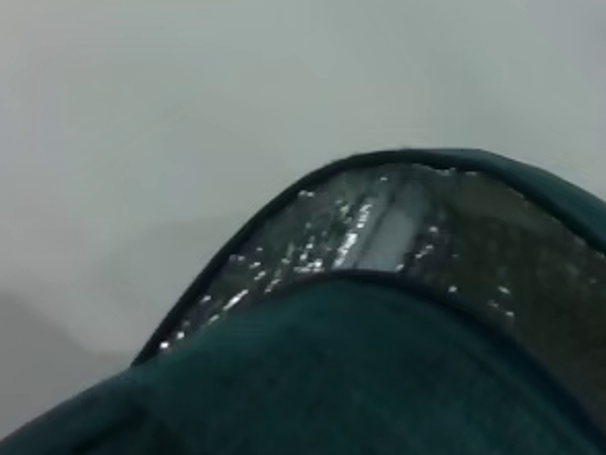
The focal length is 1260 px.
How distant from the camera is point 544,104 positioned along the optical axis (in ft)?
1.932

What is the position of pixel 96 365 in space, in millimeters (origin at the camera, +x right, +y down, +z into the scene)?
(-61, 41, 377)

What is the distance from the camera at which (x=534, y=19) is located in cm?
62.2

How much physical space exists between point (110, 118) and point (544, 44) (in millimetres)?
265

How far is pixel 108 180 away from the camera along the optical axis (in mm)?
417

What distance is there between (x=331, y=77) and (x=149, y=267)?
5.53 inches

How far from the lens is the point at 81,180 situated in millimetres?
411

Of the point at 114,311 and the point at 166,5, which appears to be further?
the point at 166,5

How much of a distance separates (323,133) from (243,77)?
0.127 feet

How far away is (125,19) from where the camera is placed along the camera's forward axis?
46.1 cm

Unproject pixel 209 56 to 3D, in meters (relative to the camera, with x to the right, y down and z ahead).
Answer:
(-0.035, -0.065, 0.476)

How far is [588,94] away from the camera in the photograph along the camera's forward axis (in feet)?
2.016

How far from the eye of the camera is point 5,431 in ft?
1.148

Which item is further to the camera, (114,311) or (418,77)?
(418,77)

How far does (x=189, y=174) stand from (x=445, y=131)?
14.0 cm

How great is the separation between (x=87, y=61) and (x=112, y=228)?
0.068 m

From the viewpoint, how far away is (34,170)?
15.82 inches

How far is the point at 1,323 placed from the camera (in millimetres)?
367

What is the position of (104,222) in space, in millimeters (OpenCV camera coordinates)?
(-64, -2, 407)

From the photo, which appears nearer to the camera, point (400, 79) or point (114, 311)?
point (114, 311)

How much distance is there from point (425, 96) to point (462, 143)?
2.6 cm
